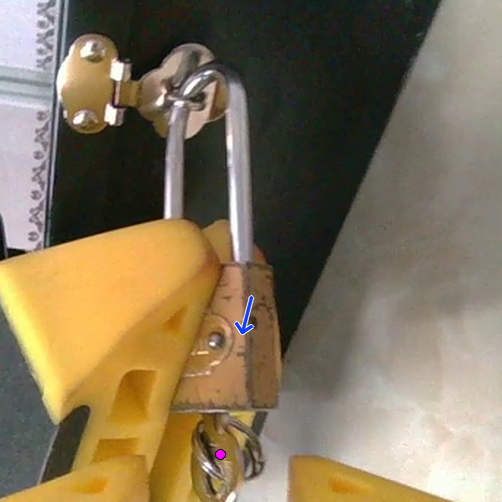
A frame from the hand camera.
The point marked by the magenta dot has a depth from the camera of 0.11 m.
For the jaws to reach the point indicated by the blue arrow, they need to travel 0.00 m to the right, 0.02 m up and 0.01 m forward.
